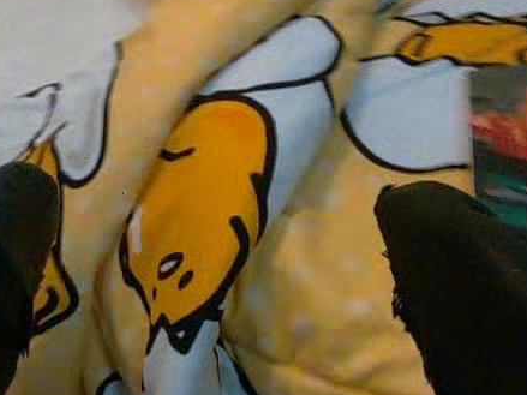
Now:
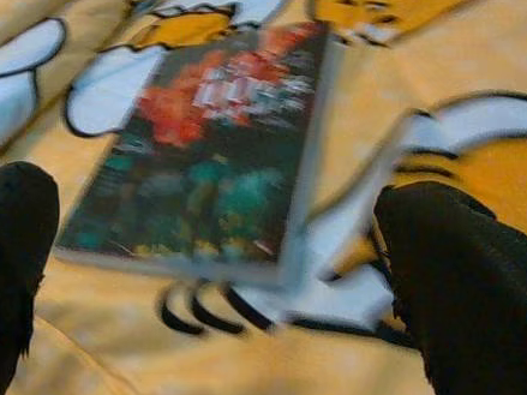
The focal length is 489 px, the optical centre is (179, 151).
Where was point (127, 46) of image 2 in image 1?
[396, 56]
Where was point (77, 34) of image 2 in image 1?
[348, 37]
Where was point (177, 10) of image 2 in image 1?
[438, 17]
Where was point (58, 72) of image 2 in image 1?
[342, 84]
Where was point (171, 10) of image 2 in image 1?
[428, 16]
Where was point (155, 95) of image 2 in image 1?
[502, 125]
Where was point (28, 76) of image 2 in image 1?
[321, 86]
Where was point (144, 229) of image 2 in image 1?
out of view
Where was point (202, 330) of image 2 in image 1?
out of view
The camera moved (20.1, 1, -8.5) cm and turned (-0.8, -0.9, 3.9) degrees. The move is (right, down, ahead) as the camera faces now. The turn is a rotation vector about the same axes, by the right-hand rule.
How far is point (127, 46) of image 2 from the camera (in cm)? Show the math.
In image 1: (396, 56)
Lens distortion: small
With the camera's turn undone = (396, 56) rotated by (0.8, 0.9, -3.9) degrees = (399, 33)
Parallax in x = 399 - 127 = 272 px
Pixels from centre = 399 - 179 = 220 px
Depth = (focal length × move right - pixels from centre × move ahead) / parallax = (489 × 20.1 - 220 × (-8.5)) / 272 = (9828.9 - (-1870)) / 272 = 11698.9 / 272 = 43.0 cm
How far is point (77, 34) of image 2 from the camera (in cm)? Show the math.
In image 1: (348, 37)
Lens distortion: small
With the camera's turn undone = (348, 37) rotated by (0.8, 0.9, -3.9) degrees = (349, 18)
Parallax in x = 349 - 77 = 272 px
Pixels from centre = 349 - 179 = 170 px
Depth = (focal length × move right - pixels from centre × move ahead) / parallax = (489 × 20.1 - 170 × (-8.5)) / 272 = (9828.9 - (-1445)) / 272 = 11273.9 / 272 = 41.4 cm
